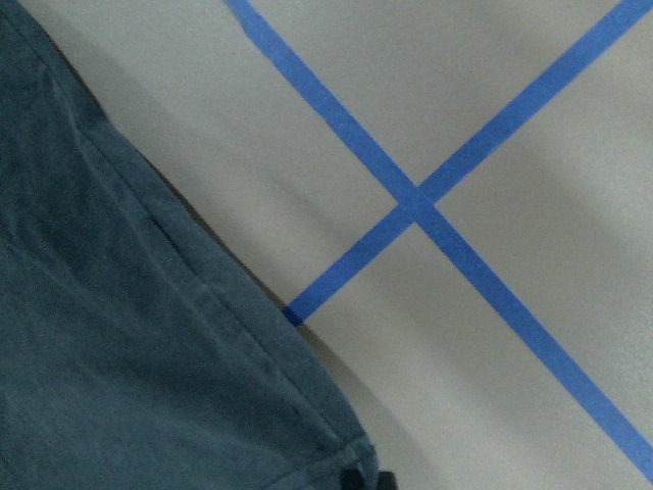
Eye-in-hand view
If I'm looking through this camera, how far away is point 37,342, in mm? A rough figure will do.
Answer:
217mm.
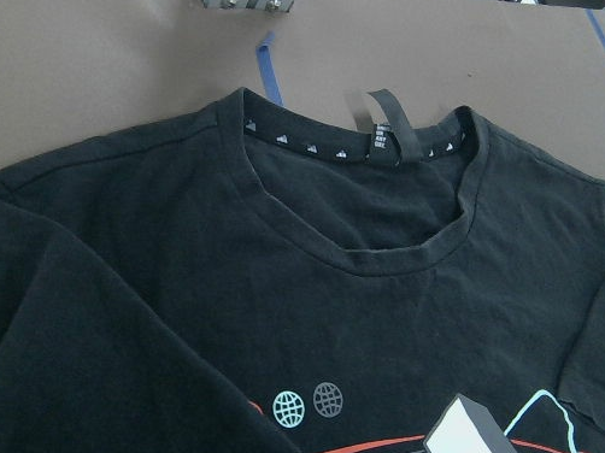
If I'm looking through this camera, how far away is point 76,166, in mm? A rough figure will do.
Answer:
274mm.
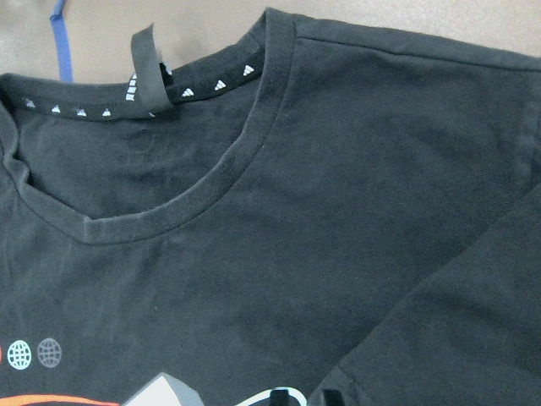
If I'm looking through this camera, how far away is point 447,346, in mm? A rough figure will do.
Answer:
173mm.
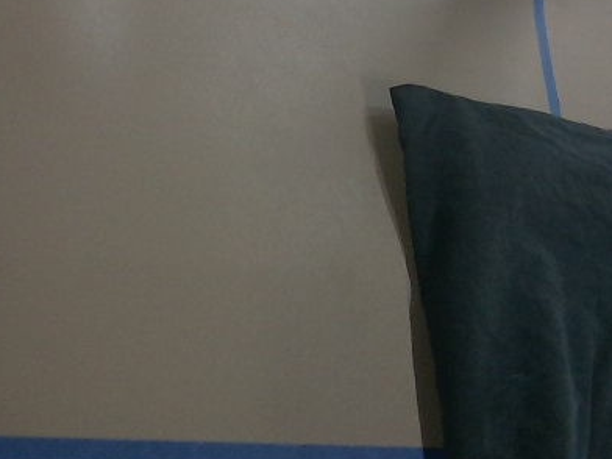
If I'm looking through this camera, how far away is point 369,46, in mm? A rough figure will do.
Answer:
450mm.
